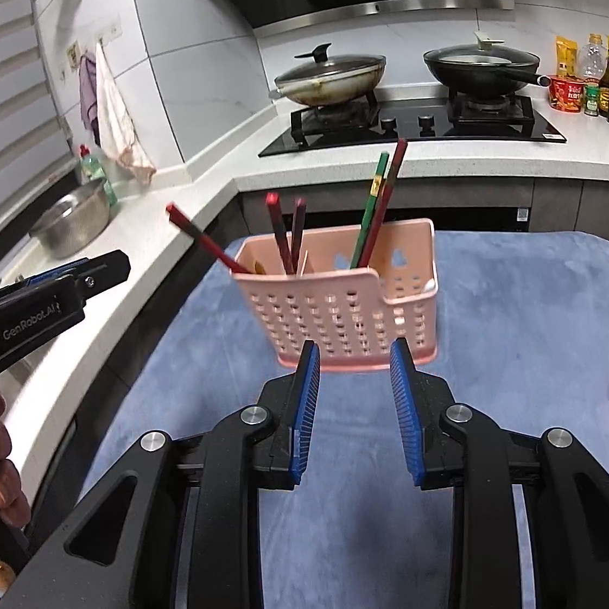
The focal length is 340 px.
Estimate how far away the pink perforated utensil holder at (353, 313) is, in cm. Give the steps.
Actual size: about 17.7 cm
Edges: (251, 308), (437, 290)
Size in the image = sqrt((437 - 251)^2 + (308 - 290)^2) = 187 px
Depth = focal length * actual size / size in the image = 340 * 17.7 / 187 = 32.2 cm
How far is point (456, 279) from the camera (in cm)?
44.2
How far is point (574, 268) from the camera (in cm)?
41.1
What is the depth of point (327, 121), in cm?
89.0
